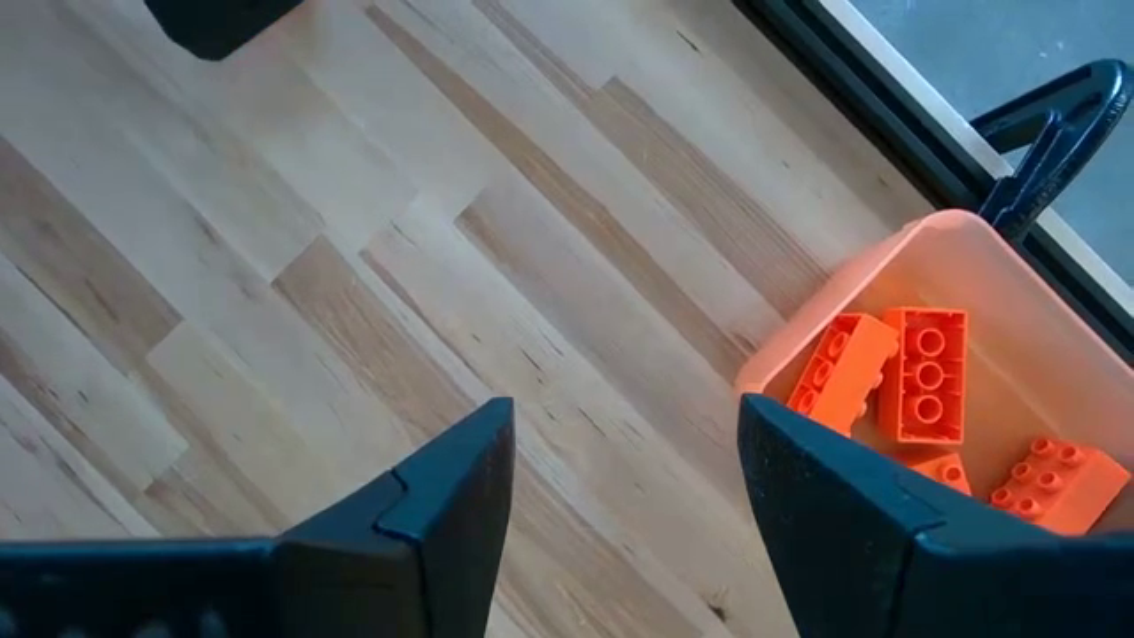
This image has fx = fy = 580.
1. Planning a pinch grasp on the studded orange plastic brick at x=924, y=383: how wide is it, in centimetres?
3.6 cm
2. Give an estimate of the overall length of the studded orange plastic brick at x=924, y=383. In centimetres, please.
6.4 cm
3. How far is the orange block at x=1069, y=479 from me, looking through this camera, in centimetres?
27.0 cm
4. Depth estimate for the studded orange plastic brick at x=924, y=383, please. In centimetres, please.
27.9 cm
